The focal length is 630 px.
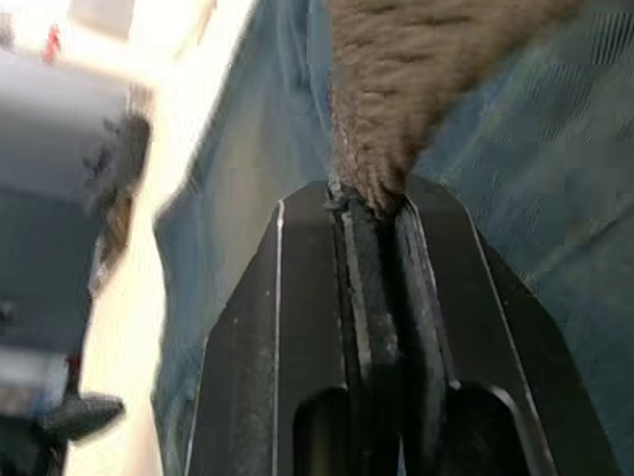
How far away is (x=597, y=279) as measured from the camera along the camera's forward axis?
138 mm

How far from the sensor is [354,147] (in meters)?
0.076

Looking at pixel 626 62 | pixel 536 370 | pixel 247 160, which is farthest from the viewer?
pixel 247 160

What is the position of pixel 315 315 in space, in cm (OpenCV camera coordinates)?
(0.0, 0.7, 6.2)

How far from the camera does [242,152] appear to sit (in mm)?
415

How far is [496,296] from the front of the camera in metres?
0.065

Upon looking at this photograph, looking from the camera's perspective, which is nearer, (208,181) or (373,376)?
(373,376)

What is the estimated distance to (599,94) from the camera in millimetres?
144

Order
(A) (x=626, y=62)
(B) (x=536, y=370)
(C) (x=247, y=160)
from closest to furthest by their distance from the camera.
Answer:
(B) (x=536, y=370) < (A) (x=626, y=62) < (C) (x=247, y=160)

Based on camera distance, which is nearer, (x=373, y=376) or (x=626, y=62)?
(x=373, y=376)

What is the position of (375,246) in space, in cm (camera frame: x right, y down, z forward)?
(0.6, 0.1, 7.1)

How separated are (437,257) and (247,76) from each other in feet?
1.237

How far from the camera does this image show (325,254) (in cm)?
6.8

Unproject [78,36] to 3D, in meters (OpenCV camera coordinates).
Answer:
(-0.274, -0.232, 0.713)

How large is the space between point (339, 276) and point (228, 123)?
40.2 centimetres

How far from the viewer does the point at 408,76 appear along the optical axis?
71 millimetres

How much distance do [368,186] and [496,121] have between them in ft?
0.341

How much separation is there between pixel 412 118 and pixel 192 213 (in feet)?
1.427

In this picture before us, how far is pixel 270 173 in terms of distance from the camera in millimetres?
353

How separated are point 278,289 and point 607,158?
10.6 cm

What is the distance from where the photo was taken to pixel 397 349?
0.206 feet

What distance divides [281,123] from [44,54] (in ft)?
1.599
